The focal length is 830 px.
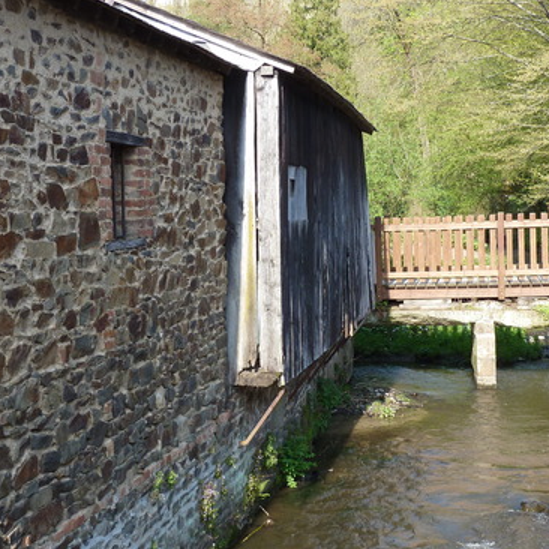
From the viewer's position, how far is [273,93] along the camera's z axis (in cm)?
782

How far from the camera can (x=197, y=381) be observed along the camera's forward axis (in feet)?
23.5

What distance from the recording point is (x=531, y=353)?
1655 cm

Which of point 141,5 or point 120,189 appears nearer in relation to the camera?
point 120,189

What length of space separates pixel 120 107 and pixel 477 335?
10.2m

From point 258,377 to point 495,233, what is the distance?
865 centimetres

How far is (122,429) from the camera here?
19.1 ft

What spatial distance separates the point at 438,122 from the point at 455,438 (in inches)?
519

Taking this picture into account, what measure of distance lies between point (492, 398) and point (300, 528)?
6377mm

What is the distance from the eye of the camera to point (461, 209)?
2325 centimetres

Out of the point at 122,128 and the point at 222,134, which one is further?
the point at 222,134

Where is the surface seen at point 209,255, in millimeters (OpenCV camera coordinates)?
(-587, -170, 7476)

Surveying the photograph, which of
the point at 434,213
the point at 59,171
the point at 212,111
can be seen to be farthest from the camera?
the point at 434,213

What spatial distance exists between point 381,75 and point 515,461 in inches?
765

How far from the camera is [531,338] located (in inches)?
703

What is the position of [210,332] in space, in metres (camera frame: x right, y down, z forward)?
(-0.57, 0.52, 7.50)

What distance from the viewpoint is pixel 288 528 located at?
325 inches

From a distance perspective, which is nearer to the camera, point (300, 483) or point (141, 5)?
point (141, 5)

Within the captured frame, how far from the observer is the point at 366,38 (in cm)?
3095

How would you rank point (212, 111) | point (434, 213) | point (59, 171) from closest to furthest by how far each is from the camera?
1. point (59, 171)
2. point (212, 111)
3. point (434, 213)

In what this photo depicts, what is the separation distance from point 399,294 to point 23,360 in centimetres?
1117

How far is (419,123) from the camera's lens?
2462cm

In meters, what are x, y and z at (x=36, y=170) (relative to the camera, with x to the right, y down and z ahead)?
(-1.37, -0.60, 4.79)
